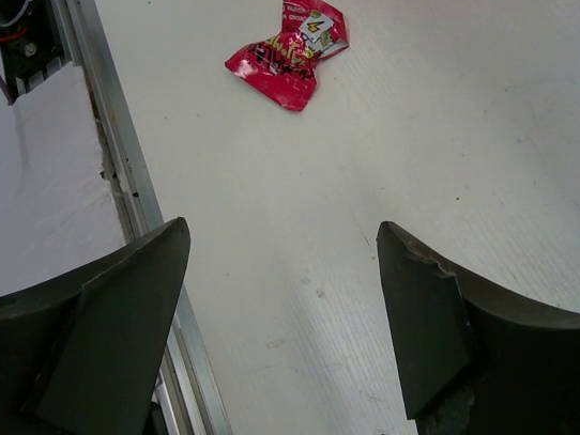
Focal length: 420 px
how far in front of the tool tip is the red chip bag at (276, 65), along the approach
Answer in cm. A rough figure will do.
About 23 cm
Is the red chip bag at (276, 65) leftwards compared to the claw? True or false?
True
